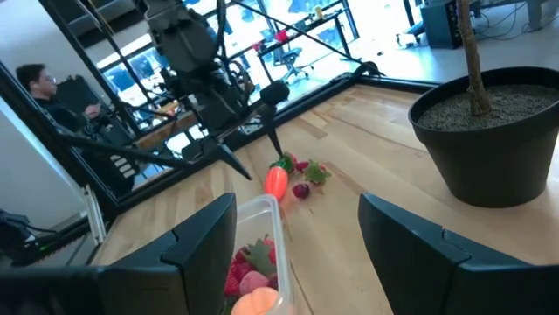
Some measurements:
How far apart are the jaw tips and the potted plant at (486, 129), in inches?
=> 7.4 inches.
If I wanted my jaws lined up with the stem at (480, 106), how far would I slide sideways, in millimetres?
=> Right: 172 millimetres.
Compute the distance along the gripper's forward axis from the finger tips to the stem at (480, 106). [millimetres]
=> 159 millimetres.
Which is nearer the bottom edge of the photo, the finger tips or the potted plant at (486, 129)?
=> The finger tips.
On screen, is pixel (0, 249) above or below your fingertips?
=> Below.
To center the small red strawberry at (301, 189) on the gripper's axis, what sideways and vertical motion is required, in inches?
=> Right: 0.9 inches and down: 5.3 inches.
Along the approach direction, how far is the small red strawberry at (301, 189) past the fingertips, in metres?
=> 0.281 metres.
